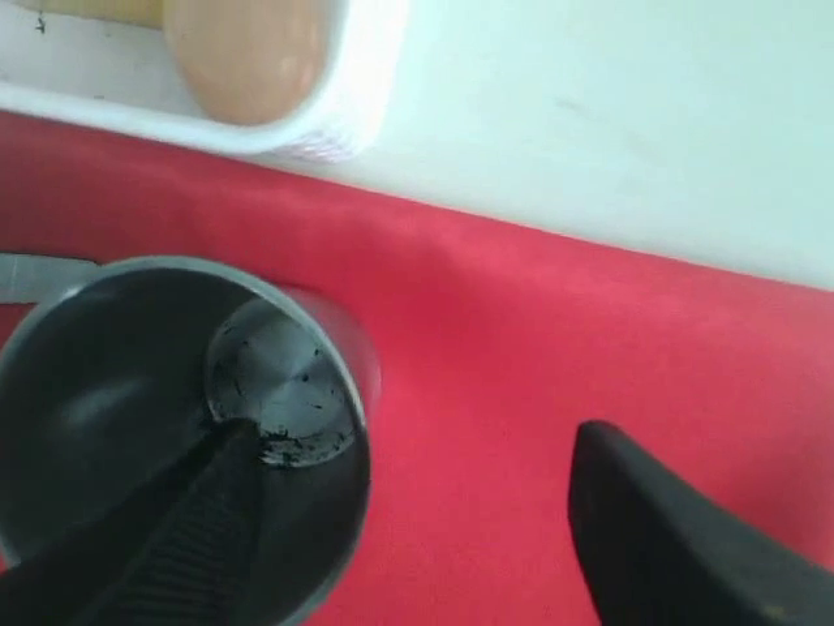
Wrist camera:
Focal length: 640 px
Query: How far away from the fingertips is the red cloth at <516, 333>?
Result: Roughly 7.1 centimetres
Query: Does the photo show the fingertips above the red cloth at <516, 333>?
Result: No
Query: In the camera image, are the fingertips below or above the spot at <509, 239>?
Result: Below
